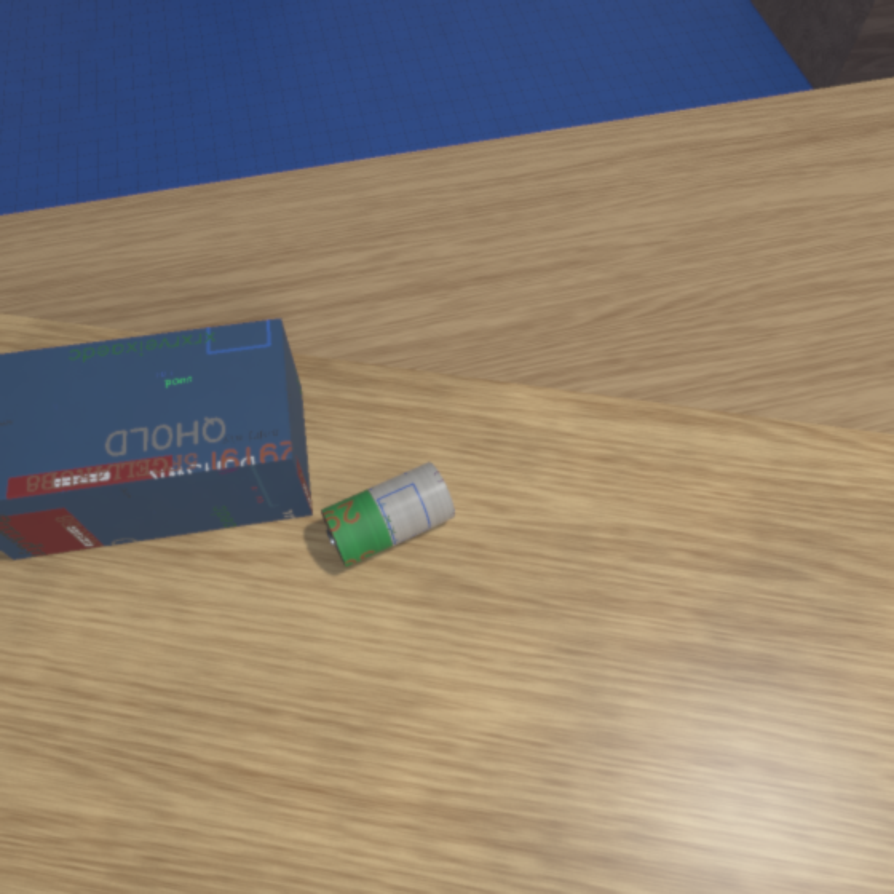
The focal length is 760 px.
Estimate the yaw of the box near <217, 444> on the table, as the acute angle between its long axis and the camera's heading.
80 deg.

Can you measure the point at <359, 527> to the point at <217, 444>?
2.5in.

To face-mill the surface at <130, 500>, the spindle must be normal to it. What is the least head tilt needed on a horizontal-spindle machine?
0 deg.

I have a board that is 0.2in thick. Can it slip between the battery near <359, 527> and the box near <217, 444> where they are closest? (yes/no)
Yes.

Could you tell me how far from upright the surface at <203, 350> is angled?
90 deg.

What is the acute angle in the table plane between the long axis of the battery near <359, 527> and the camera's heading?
63 deg.

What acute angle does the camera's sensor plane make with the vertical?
61 deg.

